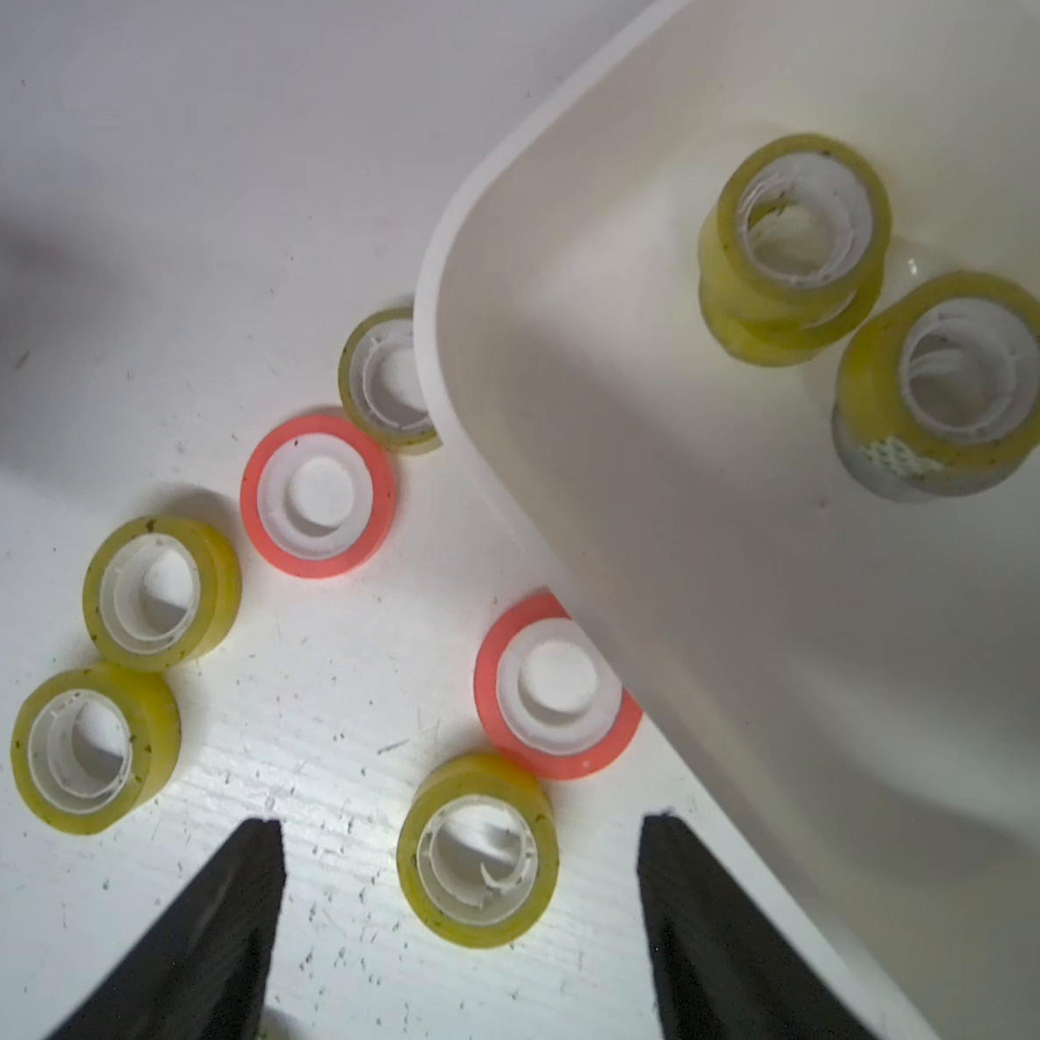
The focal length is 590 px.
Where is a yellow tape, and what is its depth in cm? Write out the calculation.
Location: (143, 641)
Opposite edges: (83, 593), (240, 593)
Apparent size = 240 − 83 = 157 px
Real size ≈ 4.9 cm
Depth = focal length × real size ÷ apparent size = 590 × 4.9 ÷ 157 = 18.4 cm
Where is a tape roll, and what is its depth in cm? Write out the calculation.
Location: (475, 845)
Opposite edges: (397, 850), (558, 850)
Apparent size = 558 − 397 = 161 px
Real size ≈ 4.8 cm
Depth = focal length × real size ÷ apparent size = 590 × 4.8 ÷ 161 = 17.6 cm
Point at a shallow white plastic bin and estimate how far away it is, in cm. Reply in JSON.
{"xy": [970, 696], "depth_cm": 18.2}
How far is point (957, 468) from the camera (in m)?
0.15
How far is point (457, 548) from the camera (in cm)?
20.0
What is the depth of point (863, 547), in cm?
18.7
